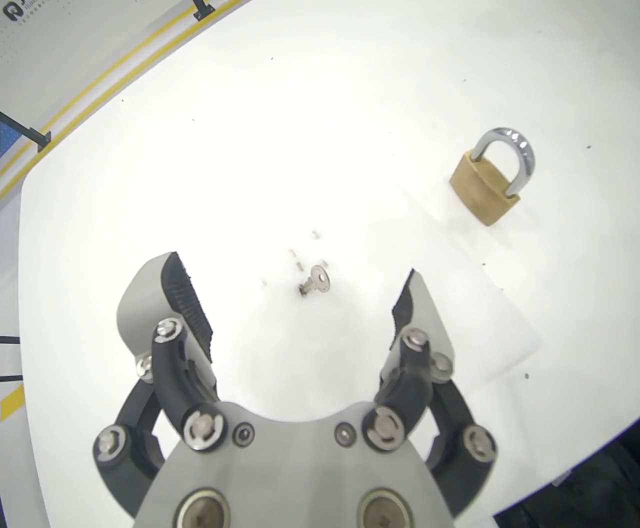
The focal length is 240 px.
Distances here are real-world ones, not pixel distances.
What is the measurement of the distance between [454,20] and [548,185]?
8.04 inches

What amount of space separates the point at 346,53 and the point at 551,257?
0.875 feet

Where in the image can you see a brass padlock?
(493, 176)

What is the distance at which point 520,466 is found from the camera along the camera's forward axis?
0.125 meters

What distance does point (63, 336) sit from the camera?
236 mm

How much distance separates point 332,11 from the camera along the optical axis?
0.268 metres

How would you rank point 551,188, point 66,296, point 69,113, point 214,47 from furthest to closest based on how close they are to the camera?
point 69,113
point 214,47
point 66,296
point 551,188

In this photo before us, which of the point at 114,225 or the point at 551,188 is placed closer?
the point at 551,188

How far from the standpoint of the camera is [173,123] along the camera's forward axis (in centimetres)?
28.2

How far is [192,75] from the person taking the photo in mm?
300

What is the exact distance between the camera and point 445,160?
18.5 centimetres

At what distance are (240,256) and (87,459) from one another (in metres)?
0.227

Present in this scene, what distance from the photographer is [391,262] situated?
174mm

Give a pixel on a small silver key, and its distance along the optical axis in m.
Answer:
(315, 281), 0.181 m

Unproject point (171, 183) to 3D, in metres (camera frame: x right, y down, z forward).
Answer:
(-0.142, -0.090, 0.254)

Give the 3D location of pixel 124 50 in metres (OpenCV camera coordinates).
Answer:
(-1.185, -1.443, 1.441)

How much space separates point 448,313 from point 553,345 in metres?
0.064

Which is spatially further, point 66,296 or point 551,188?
point 66,296

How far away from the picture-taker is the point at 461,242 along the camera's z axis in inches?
6.54
